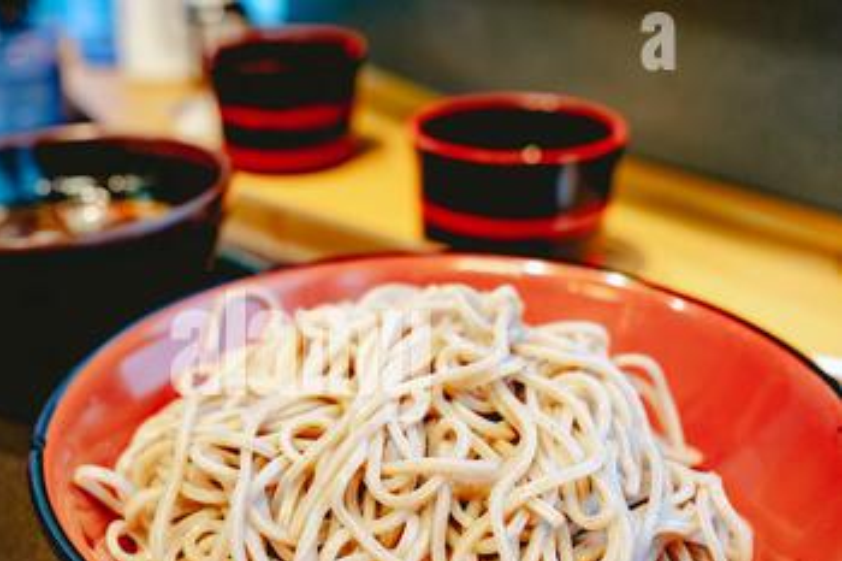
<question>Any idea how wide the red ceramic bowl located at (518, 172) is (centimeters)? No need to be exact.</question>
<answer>Roughly 7 centimeters</answer>
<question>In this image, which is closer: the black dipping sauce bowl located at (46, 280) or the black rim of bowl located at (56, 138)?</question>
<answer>The black dipping sauce bowl</answer>
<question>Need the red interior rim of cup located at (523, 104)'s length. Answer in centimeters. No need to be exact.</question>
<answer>Roughly 8 centimeters</answer>
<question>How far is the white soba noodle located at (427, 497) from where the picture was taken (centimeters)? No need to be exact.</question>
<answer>Roughly 42 centimeters</answer>
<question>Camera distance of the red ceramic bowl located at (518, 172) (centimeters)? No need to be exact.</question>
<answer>Roughly 55 centimeters</answer>
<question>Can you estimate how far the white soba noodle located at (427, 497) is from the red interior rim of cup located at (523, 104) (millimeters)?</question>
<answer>Roughly 236 millimeters</answer>
